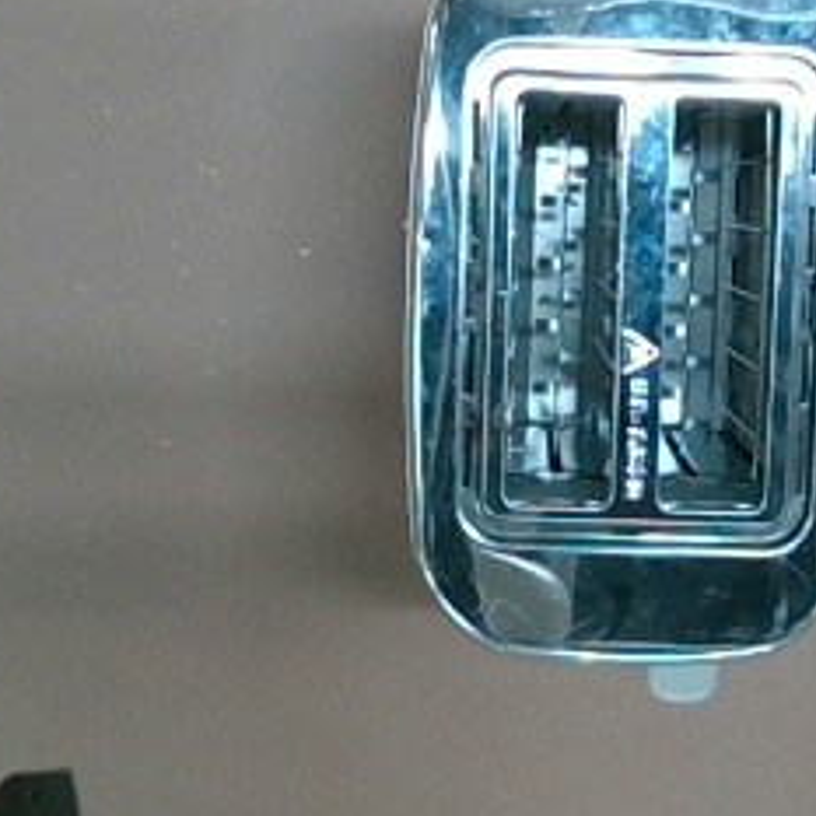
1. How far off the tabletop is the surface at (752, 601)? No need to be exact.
~18 cm.
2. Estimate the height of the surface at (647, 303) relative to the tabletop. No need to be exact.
~18 cm.
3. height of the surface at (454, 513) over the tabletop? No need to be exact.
~18 cm.
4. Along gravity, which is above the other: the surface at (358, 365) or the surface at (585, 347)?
The surface at (585, 347).
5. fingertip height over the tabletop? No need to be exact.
~47 cm.
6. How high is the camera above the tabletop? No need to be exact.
~63 cm.
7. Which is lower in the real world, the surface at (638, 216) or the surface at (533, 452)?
The surface at (533, 452).
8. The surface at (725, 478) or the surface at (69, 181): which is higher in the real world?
The surface at (725, 478).
